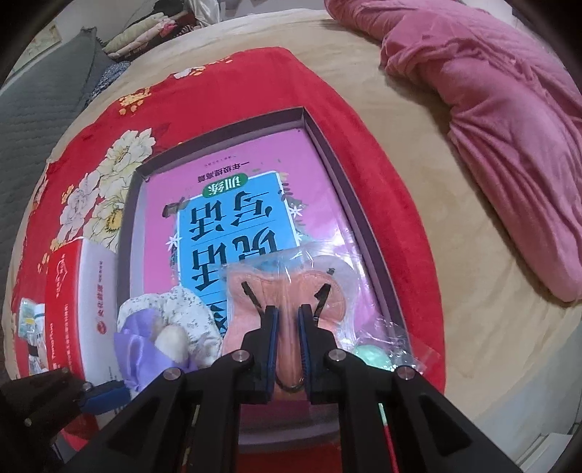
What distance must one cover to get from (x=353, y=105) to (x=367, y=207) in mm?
200

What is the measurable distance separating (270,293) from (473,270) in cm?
19.4

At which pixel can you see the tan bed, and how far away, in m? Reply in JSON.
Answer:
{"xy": [454, 255], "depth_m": 0.171}

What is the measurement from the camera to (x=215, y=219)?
0.674 feet

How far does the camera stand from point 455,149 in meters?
0.215

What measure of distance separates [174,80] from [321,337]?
58.5 centimetres

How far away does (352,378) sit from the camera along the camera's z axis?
6.4 cm

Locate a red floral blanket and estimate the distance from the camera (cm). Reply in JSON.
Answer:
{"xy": [254, 84], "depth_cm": 30.0}

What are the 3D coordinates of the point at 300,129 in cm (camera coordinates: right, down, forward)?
(1.3, -14.6, 23.2)

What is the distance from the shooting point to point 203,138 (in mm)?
222

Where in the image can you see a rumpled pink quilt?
[509,120]

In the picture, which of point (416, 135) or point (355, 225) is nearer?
point (355, 225)

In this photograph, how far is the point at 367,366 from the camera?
0.074m

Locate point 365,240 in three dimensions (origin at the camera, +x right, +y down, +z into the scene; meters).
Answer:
(0.058, -0.010, 0.161)

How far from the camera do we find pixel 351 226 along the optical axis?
183mm

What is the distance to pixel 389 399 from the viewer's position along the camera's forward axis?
6.1 centimetres

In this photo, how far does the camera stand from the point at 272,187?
0.210 meters

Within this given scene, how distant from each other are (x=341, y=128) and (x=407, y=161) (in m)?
0.086

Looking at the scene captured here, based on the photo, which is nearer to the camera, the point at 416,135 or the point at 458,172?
the point at 458,172

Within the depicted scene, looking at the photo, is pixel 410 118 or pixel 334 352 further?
pixel 410 118
